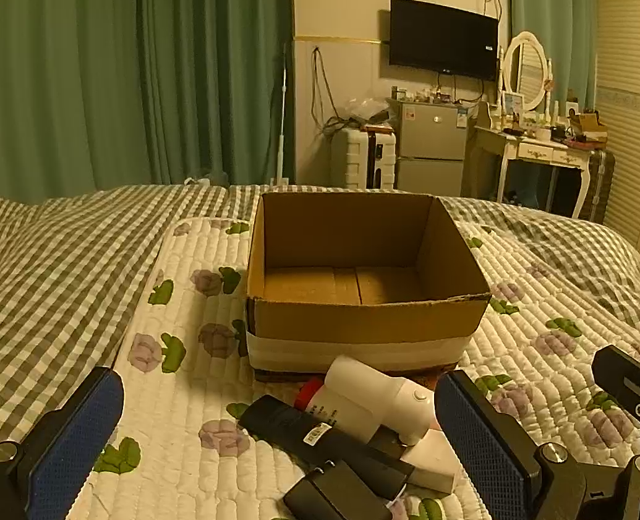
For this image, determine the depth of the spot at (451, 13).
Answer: About 190.5 cm.
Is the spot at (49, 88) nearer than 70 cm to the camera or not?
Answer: no
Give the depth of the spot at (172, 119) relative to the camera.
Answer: It's about 215.1 cm away.
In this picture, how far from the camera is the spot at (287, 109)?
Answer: The spot at (287, 109) sits about 219.4 cm away.
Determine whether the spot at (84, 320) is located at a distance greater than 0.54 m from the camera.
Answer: no
